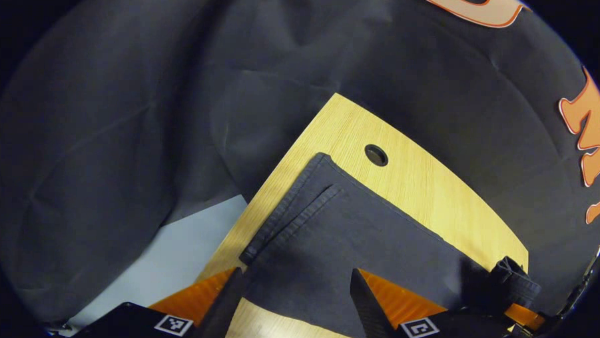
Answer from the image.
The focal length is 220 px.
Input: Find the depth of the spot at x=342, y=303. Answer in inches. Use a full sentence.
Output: The picture puts the spot at x=342, y=303 at a depth of 8.3 in.
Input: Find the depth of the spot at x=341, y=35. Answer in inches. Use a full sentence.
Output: The picture puts the spot at x=341, y=35 at a depth of 16.0 in.
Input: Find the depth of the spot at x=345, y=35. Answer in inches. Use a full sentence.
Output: The picture puts the spot at x=345, y=35 at a depth of 15.8 in.
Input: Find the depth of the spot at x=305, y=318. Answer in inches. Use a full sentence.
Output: The picture puts the spot at x=305, y=318 at a depth of 7.3 in.
